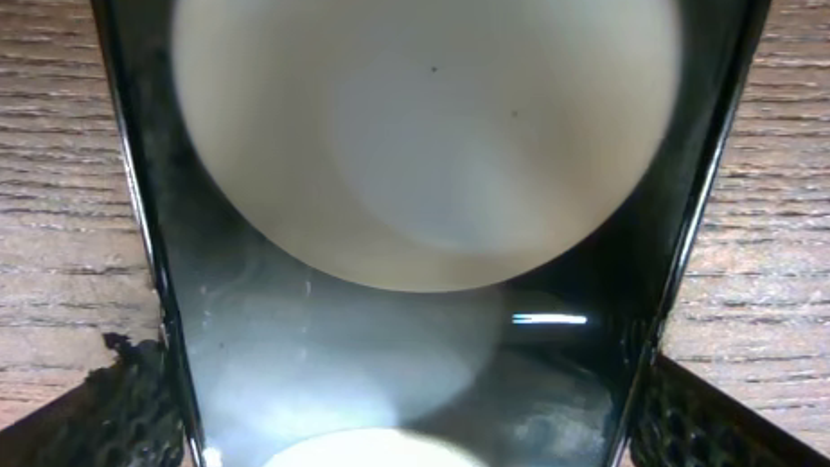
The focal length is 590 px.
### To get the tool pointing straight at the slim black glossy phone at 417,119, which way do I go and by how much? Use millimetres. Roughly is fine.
1 to the right and 46 up

